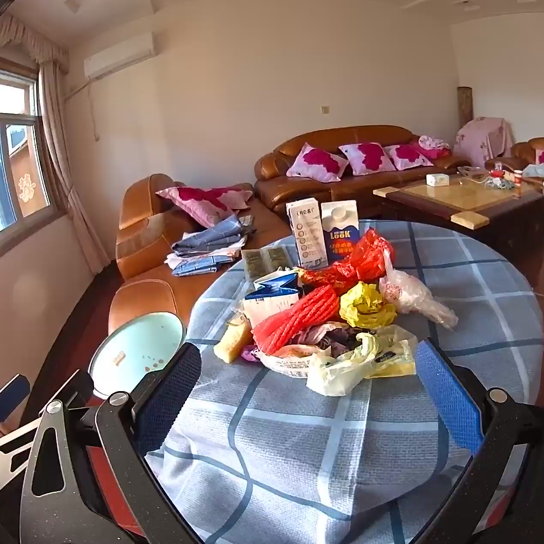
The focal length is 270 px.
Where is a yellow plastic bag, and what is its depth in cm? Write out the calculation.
Pixel: (362, 307)
Endpoints: (349, 324), (381, 295)
Apparent size = √((381 − 349)² + (324 − 295)²) = 43 px
True size ≈ 4.9 cm
Depth = focal length × true size ÷ apparent size = 270 × 4.9 ÷ 43 = 30.8 cm
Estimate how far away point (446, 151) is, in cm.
252.5
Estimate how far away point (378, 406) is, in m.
0.233
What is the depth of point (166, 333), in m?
0.488
